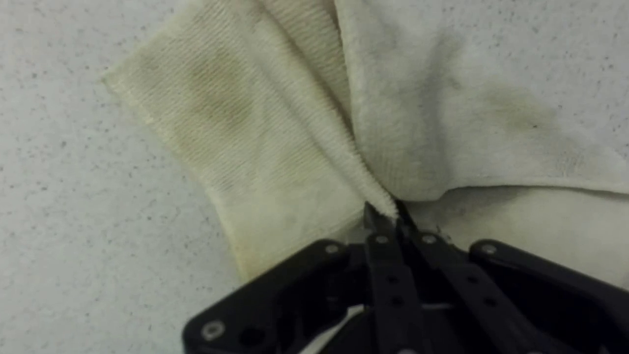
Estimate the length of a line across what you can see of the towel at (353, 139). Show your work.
Real size ≈ 21.2 cm
Edges: (161, 137), (596, 143)
Size in pixels = √((596 - 161)² + (143 - 137)²) = 435 px
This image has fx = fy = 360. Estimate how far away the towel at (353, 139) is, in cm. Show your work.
Depth = focal length · real size / size in pixels = 360 · 21.2 / 435 = 17.5 cm
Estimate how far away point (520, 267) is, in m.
0.110
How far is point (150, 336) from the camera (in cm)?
21.4
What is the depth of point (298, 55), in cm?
16.4
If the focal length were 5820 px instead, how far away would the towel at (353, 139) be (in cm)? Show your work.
Depth = focal length · real size / size in pixels = 5820 · 21.2 / 435 = 283.6 cm
